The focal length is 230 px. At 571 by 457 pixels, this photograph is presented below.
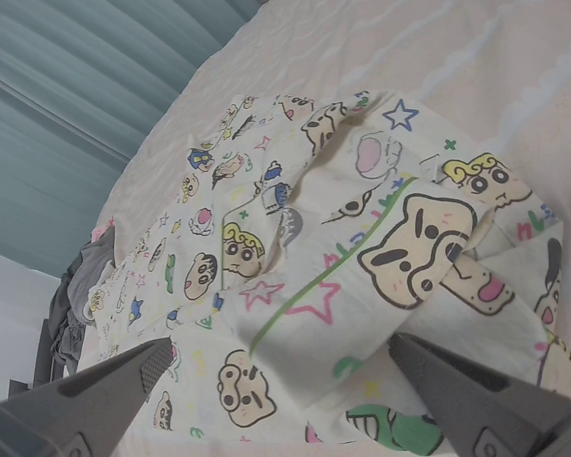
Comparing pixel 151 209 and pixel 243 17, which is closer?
pixel 151 209

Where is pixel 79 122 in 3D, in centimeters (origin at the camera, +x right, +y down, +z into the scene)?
(-131.2, -67.4, 108.8)

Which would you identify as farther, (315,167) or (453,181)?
(315,167)

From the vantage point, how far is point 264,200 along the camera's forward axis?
0.613ft

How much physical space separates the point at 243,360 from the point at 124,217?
27.01 inches

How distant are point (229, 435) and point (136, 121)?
5.508ft

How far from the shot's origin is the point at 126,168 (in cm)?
116.7

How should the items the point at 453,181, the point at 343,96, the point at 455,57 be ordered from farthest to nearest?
the point at 343,96 > the point at 455,57 > the point at 453,181

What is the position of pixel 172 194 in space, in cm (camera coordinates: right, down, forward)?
(-20.1, -6.0, 38.7)

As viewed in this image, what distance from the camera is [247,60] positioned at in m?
0.481

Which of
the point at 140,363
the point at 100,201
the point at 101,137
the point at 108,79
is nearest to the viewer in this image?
the point at 140,363

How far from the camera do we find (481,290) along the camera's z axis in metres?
0.073

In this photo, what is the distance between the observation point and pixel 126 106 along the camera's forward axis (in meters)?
1.166

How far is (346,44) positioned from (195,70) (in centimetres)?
136.2

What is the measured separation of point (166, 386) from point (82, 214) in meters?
2.006

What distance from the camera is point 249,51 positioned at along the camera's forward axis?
0.515 meters

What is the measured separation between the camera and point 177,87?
1.219 m

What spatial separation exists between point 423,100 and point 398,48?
87 mm

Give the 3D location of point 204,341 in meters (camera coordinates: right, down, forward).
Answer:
(-0.065, 0.091, 0.171)

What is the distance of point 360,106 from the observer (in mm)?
159

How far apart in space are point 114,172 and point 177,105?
902mm

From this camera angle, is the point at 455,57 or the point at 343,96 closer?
the point at 455,57

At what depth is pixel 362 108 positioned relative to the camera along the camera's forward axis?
0.161 meters
